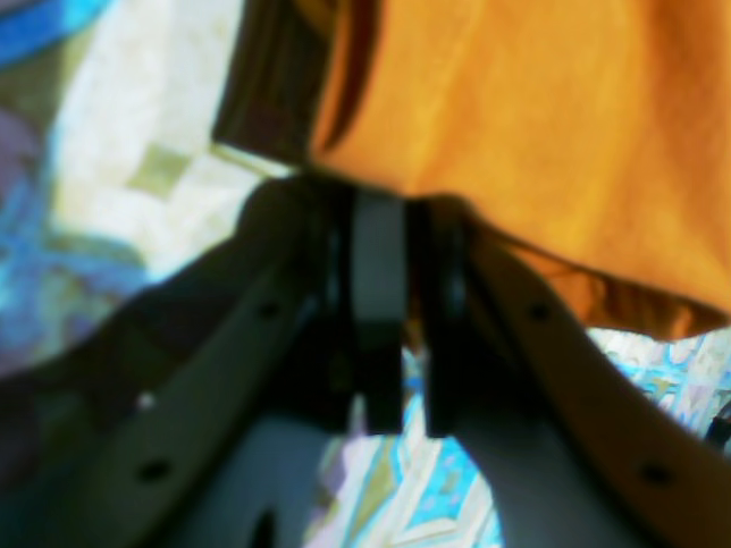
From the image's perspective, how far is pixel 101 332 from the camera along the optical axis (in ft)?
0.304

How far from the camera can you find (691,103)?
14.3cm

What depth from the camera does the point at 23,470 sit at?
9.1 cm

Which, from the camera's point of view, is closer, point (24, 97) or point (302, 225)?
point (24, 97)

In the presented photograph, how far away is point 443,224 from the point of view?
9.7cm

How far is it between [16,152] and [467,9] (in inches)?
2.71

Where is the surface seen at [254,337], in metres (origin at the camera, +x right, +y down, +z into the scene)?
(-0.014, 0.008, 0.078)

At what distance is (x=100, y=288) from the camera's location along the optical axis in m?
0.090

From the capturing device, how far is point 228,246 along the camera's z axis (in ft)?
0.318

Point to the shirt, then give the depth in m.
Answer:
(557, 73), 0.116 m

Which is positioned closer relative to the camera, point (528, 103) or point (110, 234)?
point (110, 234)

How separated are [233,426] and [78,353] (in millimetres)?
38

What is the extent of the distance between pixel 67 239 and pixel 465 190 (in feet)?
0.214

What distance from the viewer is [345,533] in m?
0.152

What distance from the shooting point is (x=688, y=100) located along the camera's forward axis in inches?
5.62

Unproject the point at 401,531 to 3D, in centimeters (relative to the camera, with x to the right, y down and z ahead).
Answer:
(1.0, 7.1, 17.2)

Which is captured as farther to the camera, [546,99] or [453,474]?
[453,474]
